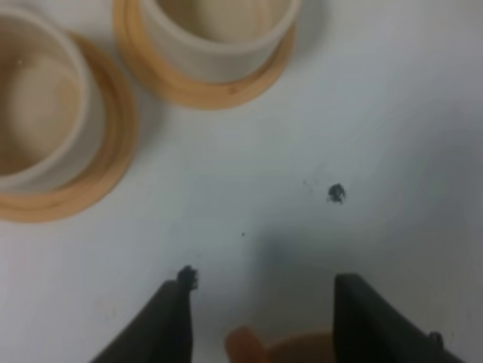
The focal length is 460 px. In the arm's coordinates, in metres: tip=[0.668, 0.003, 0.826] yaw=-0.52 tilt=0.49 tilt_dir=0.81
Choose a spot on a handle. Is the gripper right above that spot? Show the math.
Handle: at (245, 349)
Spot straight below the gripper: (223, 269)
Error right in the image ~ 0.008 m
Error up in the image ~ -0.031 m
Image right, in the arm's axes = (cos(yaw), sin(yaw)) = (cos(-0.52), sin(-0.52)) = (0.868, -0.497)
Image up, in the arm's axes = (-sin(yaw), cos(yaw)) = (0.497, 0.868)
Move = error right * image right + error up * image up = 0.008 * (0.868, -0.497) + (-0.031) * (0.497, 0.868) = (-0.008, -0.031) m
Goal = tip + move = (0.668, 0.003) + (-0.008, -0.031) = (0.660, -0.028) m
Distance to move = sqrt((-0.008)**2 + (-0.031)**2) = 0.032 m
Lined up (within 0.02 m)? 0.032 >= 0.02, so no
